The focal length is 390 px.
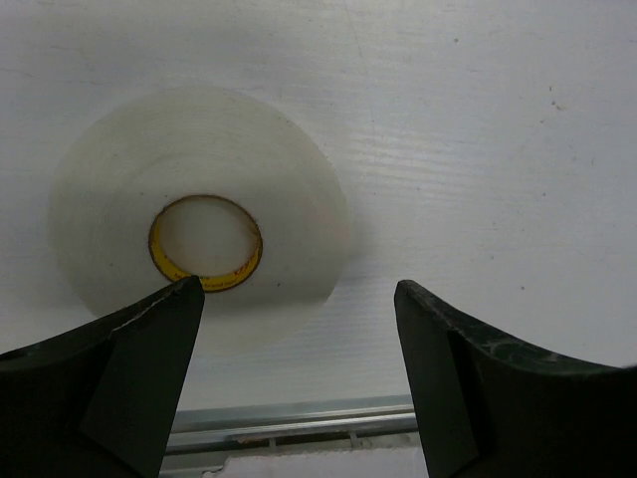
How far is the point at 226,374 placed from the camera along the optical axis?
19.1cm

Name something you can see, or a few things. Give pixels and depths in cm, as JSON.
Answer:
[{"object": "tape", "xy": [199, 235], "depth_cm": 15.1}]

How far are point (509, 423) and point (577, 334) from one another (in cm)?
19.4

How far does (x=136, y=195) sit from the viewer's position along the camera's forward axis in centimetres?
13.7

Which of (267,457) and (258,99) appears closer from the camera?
(258,99)

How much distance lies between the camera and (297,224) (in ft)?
0.49

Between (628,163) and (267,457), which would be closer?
(628,163)

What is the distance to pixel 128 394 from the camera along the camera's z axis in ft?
0.30

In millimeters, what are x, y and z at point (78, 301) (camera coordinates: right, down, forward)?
(-96, 24, 159)

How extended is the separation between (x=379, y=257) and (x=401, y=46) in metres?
0.08

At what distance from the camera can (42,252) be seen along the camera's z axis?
0.15m

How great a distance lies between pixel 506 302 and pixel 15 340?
0.23 meters

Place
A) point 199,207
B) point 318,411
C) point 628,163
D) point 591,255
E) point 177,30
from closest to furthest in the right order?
point 177,30 < point 199,207 < point 628,163 < point 591,255 < point 318,411

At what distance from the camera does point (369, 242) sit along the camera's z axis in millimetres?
168

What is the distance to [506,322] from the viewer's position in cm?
20.2

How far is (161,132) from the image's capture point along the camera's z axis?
0.424 ft

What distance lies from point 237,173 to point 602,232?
173mm

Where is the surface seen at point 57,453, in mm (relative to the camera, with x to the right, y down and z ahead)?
(-46, 38, 70)
